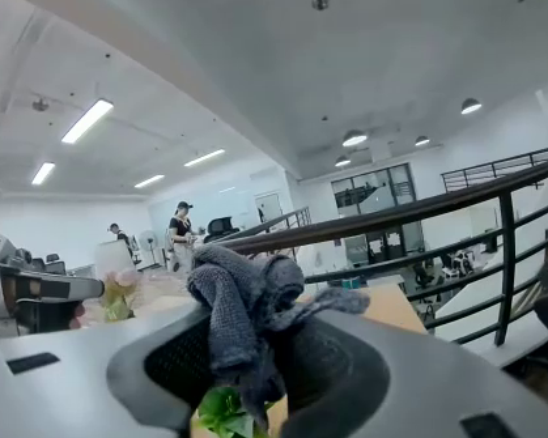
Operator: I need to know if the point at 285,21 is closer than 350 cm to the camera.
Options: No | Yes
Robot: Yes
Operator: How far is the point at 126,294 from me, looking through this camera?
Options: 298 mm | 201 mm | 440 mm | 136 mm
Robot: 440 mm
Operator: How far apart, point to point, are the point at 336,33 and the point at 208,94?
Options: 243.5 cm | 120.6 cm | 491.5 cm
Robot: 243.5 cm
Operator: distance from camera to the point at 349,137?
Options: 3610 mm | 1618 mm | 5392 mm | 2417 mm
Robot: 3610 mm
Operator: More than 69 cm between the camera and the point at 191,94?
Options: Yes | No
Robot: Yes
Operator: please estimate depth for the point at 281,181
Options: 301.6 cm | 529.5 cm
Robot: 529.5 cm
